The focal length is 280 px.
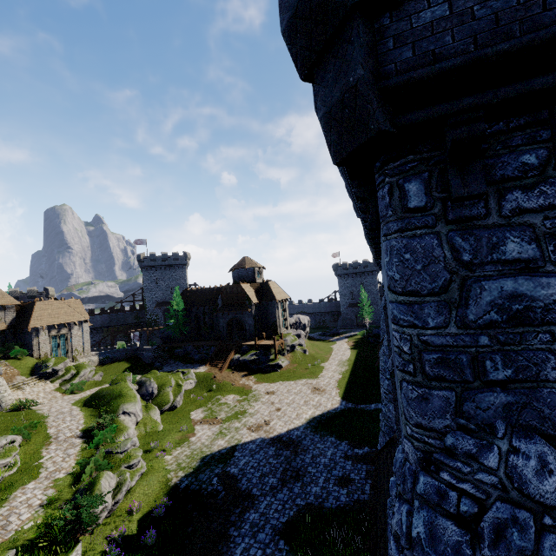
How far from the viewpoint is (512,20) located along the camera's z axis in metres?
2.70

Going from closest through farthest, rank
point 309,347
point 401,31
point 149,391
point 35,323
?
point 401,31 → point 149,391 → point 35,323 → point 309,347

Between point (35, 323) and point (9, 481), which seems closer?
point (9, 481)

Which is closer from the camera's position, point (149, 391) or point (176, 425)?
point (176, 425)

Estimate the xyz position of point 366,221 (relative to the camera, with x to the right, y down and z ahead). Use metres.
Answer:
(2.06, -1.31, 6.50)

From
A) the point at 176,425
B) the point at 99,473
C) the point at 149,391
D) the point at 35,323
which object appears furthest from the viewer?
the point at 35,323

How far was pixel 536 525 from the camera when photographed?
2.74 meters

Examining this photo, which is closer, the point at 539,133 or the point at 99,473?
the point at 539,133

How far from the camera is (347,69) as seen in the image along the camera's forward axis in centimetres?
321

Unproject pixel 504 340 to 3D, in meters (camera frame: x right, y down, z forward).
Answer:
(2.54, 0.70, 3.12)

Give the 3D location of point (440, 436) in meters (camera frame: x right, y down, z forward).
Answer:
(1.95, 1.91, 3.34)

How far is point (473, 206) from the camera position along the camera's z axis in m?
3.22

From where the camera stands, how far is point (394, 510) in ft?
12.5

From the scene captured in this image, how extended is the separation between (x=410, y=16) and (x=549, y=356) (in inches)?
156

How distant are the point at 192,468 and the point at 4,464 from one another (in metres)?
10.9

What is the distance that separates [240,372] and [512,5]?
126 ft

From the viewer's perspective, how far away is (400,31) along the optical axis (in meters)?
3.05

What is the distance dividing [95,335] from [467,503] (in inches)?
2865

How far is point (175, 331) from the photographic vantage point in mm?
48125

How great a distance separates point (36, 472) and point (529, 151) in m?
25.2

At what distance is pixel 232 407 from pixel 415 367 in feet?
94.2

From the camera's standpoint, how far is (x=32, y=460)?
58.2 feet

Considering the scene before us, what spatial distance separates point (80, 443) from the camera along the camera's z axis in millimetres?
19578
